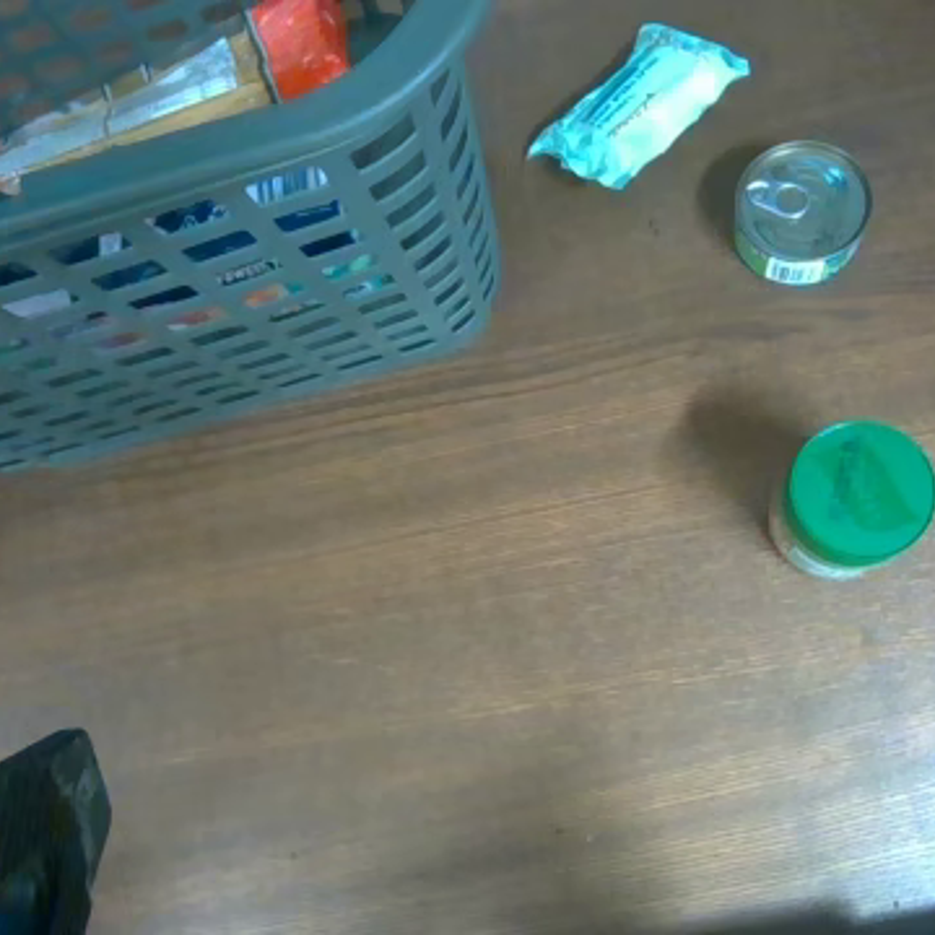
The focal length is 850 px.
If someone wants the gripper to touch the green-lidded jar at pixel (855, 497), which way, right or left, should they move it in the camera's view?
Right.
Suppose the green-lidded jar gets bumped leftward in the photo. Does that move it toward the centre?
Yes.
